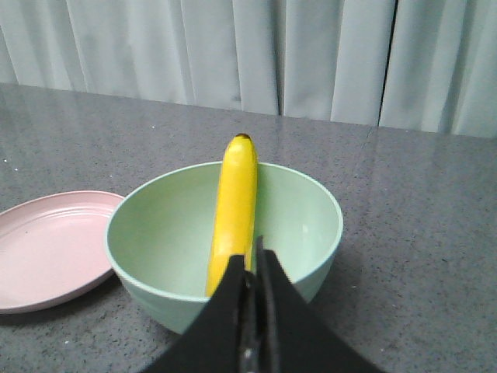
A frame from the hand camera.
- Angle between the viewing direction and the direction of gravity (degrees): 59
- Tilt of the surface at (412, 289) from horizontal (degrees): 0
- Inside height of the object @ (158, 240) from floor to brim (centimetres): 8.8
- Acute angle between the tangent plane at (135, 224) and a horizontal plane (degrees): 72
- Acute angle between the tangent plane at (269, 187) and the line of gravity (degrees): 13
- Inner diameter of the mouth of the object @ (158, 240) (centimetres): 18.8
